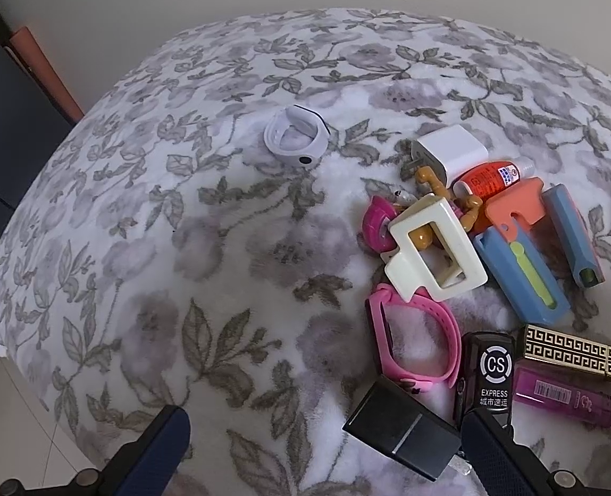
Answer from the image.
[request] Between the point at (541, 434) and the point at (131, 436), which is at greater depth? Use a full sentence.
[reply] Ranking the point at (541, 434) and the point at (131, 436) by depth, the farther comes out as the point at (131, 436).
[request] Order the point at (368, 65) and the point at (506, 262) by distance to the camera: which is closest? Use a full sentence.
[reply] Of the two, the point at (368, 65) and the point at (506, 262), the one nearest the camera is the point at (506, 262).
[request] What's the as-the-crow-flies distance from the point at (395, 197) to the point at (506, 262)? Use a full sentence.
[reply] Measured point to point, the point at (395, 197) and the point at (506, 262) are 90 mm apart.
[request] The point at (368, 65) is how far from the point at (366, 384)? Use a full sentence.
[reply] distance from the point at (366, 384) to the point at (368, 65) is roughly 330 mm
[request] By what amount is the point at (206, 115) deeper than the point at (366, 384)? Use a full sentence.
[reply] From the camera, the point at (206, 115) is more distant than the point at (366, 384) by 175 mm.
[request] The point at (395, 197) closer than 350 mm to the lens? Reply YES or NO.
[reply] YES.
